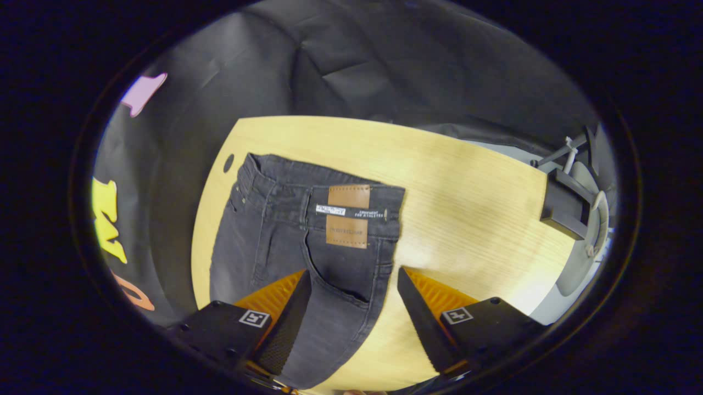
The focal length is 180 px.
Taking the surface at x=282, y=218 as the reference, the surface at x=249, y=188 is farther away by 1.8 inches.
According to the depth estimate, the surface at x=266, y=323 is 2.2 inches from the camera.
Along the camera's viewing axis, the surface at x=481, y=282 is 4.1 inches out.
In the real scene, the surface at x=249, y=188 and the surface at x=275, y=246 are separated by 4.6 inches, point to point.
